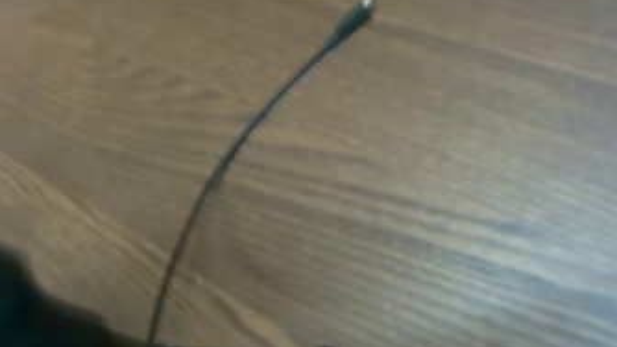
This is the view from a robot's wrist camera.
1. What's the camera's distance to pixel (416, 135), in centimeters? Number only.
38.3
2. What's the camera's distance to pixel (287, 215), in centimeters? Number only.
39.7
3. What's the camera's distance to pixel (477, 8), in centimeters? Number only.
39.3
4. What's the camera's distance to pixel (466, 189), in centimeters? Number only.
36.5
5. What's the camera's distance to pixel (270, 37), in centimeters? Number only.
43.9
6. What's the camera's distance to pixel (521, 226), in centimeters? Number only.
34.9
